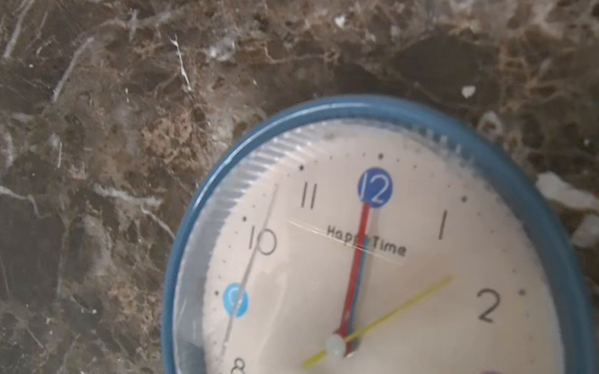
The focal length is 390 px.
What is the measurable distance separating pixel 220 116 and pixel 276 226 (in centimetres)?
7.4

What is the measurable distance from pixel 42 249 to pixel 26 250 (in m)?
0.015

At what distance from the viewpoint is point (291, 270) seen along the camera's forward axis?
11.7 centimetres

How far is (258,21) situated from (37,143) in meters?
0.153

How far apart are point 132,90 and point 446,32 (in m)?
0.150

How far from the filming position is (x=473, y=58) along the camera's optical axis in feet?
0.400

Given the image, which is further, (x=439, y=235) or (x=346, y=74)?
(x=346, y=74)

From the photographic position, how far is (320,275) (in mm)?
111

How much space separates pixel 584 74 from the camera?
10.3 centimetres

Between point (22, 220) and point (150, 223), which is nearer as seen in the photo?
point (150, 223)

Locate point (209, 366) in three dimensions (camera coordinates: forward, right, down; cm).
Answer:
(12.9, -2.8, 5.5)

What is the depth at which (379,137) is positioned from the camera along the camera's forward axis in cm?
10.5

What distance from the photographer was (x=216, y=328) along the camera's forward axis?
130mm

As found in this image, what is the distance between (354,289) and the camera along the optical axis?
0.105 metres

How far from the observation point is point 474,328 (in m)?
0.086

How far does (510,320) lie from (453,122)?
0.046 metres

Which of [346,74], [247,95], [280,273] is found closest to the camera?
[280,273]

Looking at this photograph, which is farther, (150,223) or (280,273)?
(150,223)

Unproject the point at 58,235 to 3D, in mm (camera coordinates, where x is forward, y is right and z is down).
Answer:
(237, -124, 27)

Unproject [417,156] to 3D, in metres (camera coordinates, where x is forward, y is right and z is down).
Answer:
(0.098, 0.031, -0.007)

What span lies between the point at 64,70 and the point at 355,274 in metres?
0.206

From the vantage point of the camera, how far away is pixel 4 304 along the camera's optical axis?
26.1 cm

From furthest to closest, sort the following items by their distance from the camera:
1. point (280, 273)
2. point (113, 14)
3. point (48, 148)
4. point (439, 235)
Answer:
1. point (48, 148)
2. point (113, 14)
3. point (280, 273)
4. point (439, 235)
